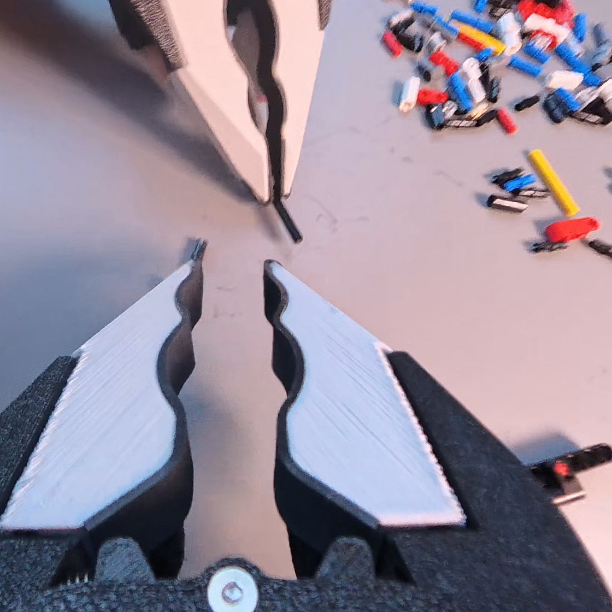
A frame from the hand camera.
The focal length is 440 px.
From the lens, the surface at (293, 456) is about 0.07 m away.
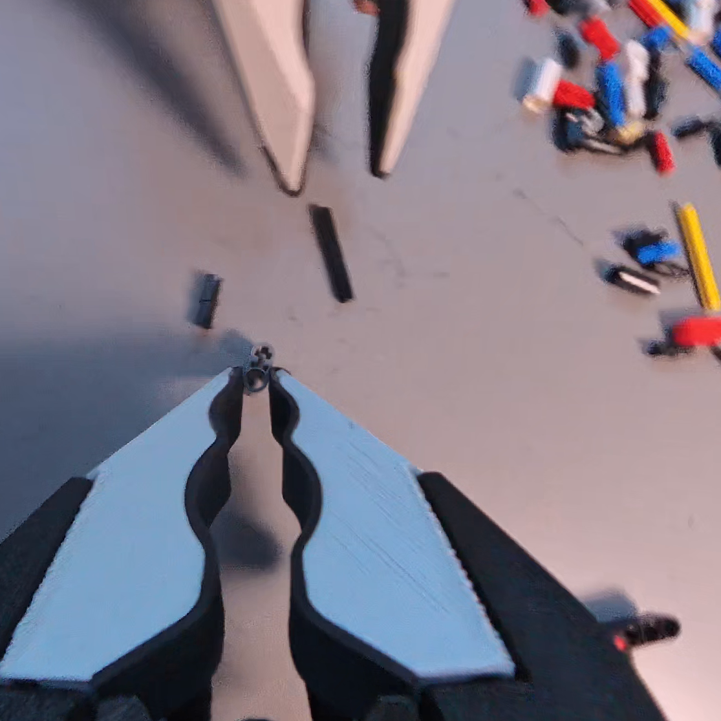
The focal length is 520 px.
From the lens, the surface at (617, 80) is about 0.23 m away.
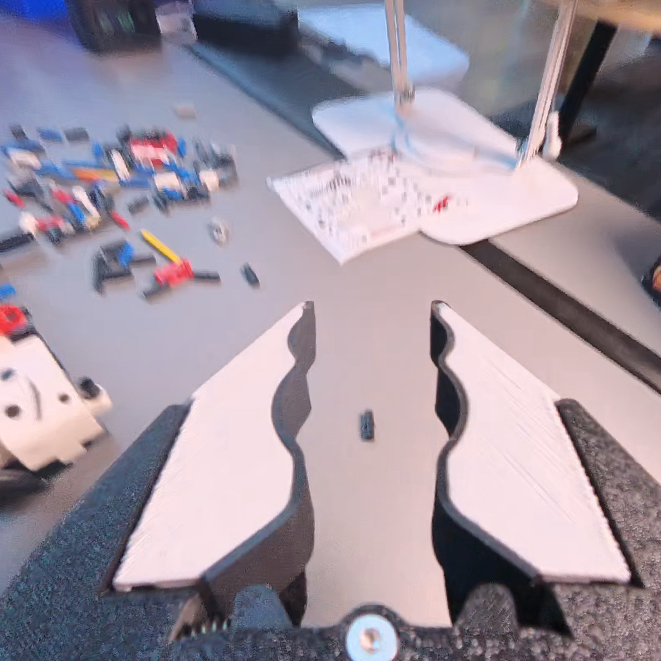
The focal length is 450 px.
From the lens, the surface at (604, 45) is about 1.61 m away.
